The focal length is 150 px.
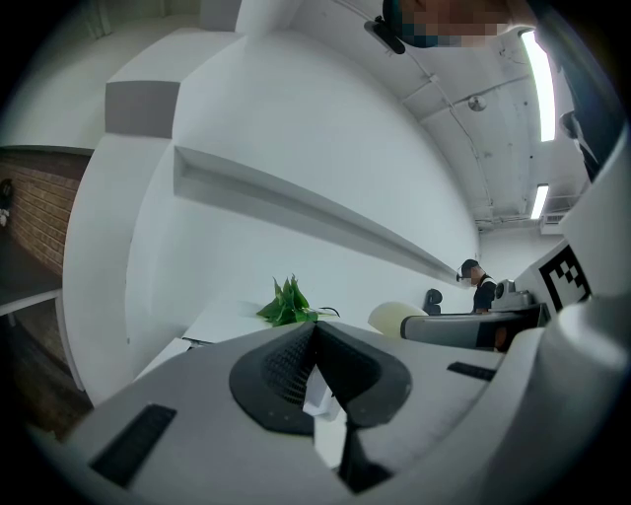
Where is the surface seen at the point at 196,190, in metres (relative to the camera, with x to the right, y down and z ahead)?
(-0.521, -0.263, 0.528)

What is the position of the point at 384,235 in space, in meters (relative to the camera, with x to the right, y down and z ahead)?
(0.456, -0.101, 0.930)

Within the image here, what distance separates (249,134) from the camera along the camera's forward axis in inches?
18.64

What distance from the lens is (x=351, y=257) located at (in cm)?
88.4

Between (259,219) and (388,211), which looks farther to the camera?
(388,211)

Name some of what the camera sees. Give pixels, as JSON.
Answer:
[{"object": "food", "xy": [394, 319]}]

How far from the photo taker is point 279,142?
52.8cm

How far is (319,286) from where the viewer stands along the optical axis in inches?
30.96

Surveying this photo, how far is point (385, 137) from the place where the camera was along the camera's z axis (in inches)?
33.84

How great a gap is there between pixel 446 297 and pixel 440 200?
140.4 cm

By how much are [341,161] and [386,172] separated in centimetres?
36.8

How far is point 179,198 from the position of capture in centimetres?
49.5

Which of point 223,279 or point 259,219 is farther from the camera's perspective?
point 259,219

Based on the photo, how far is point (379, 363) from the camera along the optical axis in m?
0.06

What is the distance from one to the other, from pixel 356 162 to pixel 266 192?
0.49m

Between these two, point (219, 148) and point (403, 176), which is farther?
point (403, 176)

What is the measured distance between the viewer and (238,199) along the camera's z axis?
2.007 feet

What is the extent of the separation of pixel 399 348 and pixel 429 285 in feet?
6.03
